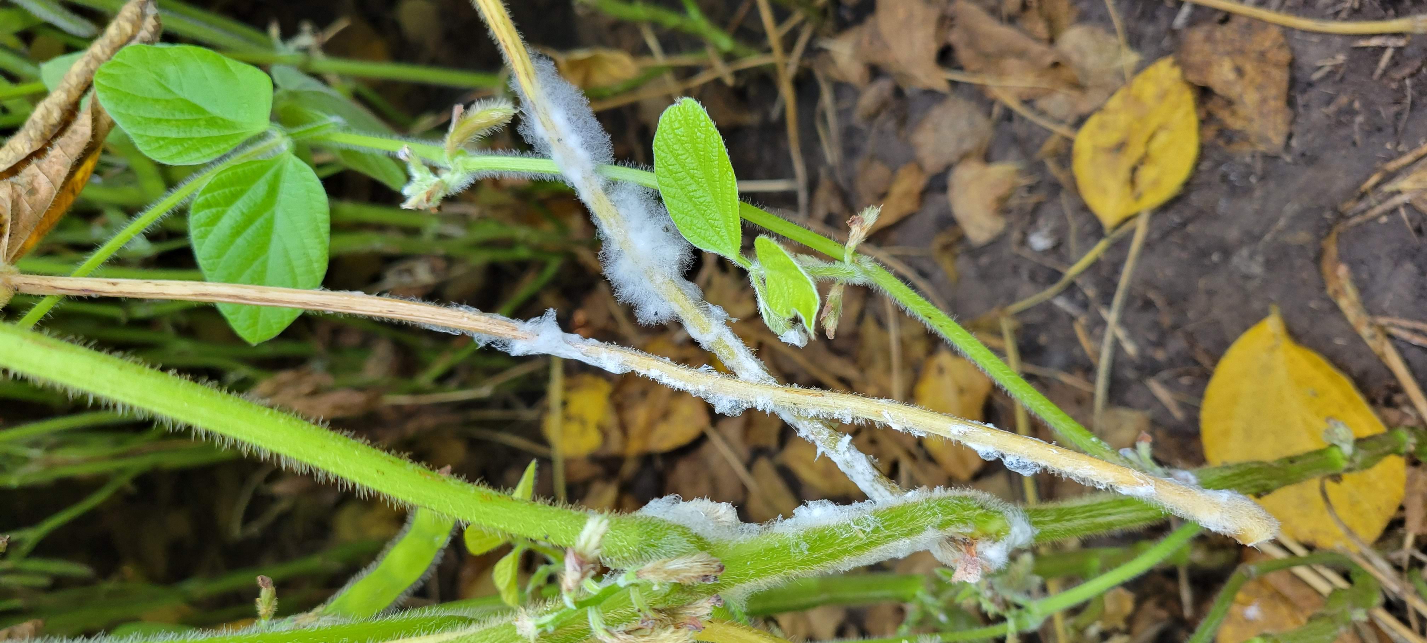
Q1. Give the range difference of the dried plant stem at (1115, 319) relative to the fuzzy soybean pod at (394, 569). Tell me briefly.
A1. The dried plant stem at (1115, 319) sits 6.8 cm further back.

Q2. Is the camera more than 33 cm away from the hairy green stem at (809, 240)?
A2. No

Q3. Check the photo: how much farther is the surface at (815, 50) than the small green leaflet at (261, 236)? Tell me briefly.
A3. 11.1 cm farther.

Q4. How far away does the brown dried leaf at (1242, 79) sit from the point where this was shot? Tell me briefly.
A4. Depth: 21.1 cm.

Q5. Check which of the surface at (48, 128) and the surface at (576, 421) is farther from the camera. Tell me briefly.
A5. That would be the surface at (576, 421).

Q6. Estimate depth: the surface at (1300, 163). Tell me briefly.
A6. 21.0 cm, roughly.

